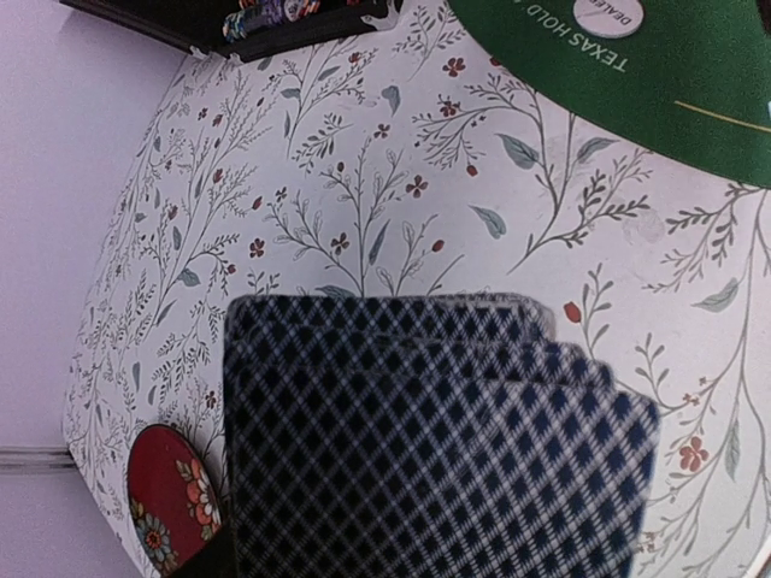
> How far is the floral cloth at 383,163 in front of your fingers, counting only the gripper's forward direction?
21 centimeters
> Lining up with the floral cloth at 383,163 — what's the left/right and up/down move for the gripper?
Left 0 centimeters and up 5 centimeters
